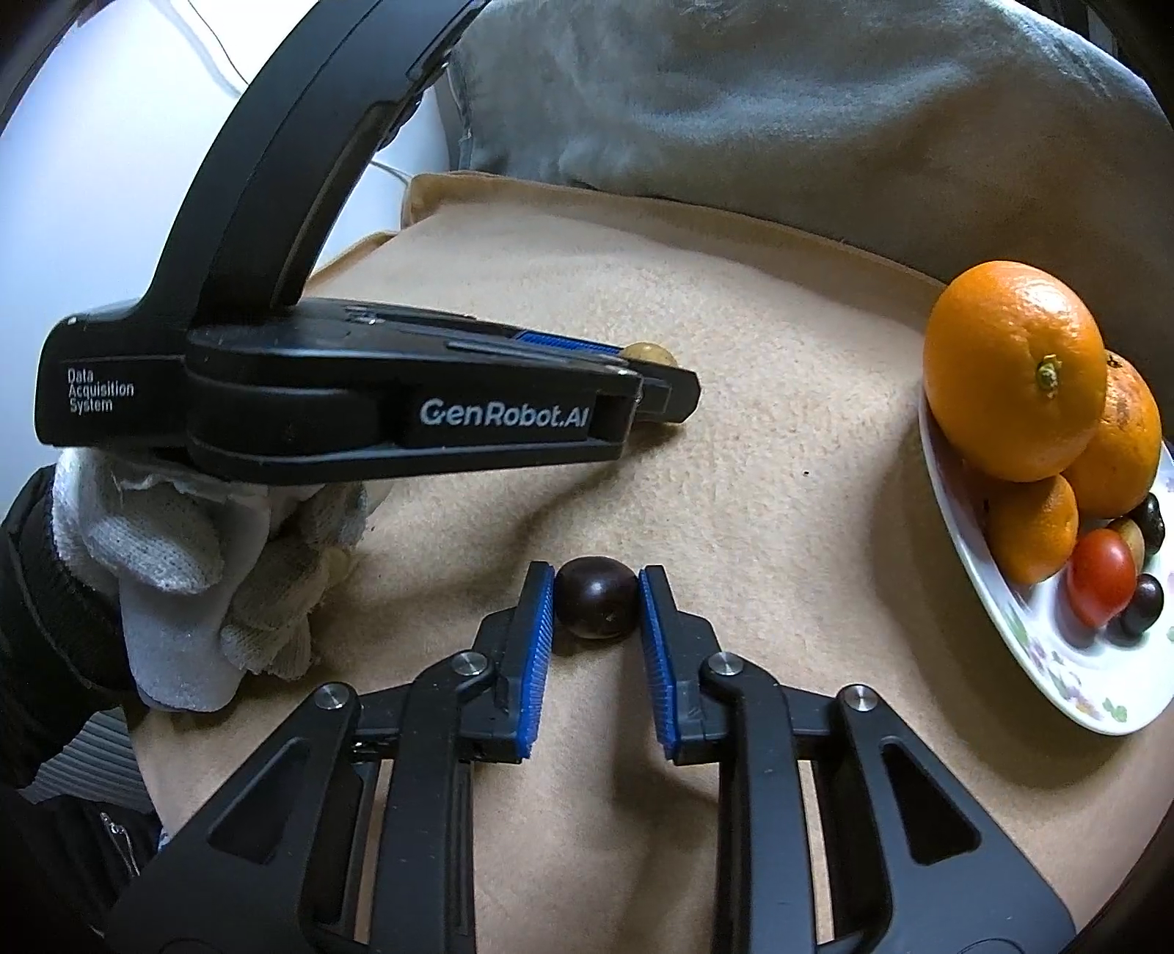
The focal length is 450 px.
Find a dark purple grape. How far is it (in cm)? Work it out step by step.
Location: (596, 591)
Opposite edges: (596, 556), (596, 638)
Size in pixels = 638 − 556 = 82 px
Actual size ≈ 2.3 cm
Distance from the camera = focal length × actual size ÷ size in pixels = 450 × 2.3 ÷ 82 = 12.6 cm
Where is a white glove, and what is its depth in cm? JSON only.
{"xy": [213, 571], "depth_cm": 7.3}
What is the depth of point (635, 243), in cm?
24.8
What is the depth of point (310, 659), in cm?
12.6
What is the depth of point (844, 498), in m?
0.13
